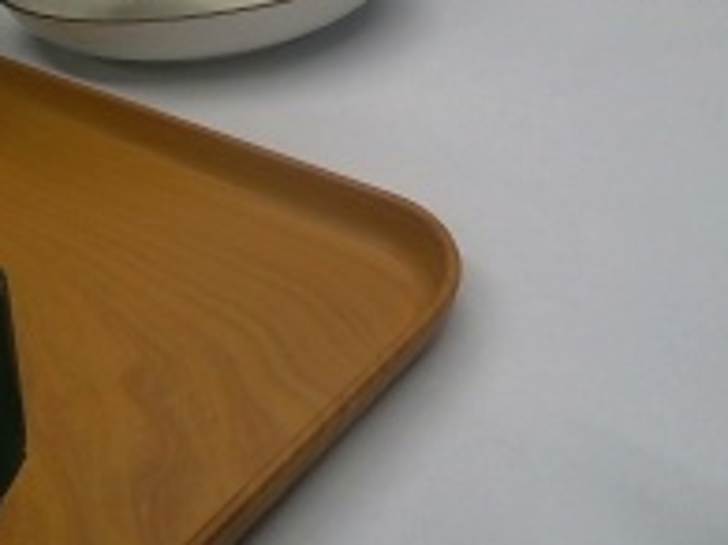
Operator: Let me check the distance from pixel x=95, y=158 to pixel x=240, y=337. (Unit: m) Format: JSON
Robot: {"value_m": 0.104}
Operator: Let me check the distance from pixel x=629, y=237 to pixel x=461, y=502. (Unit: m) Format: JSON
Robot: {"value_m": 0.096}
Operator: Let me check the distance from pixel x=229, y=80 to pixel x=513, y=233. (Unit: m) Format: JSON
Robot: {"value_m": 0.136}
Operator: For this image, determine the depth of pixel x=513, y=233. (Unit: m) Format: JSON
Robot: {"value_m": 0.219}
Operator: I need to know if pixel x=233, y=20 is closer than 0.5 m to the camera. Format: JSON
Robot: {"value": true}
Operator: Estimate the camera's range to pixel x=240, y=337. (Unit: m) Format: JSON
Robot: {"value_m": 0.188}
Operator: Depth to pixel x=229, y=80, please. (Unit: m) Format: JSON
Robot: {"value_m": 0.301}
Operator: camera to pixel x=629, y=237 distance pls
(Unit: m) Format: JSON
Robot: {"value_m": 0.216}
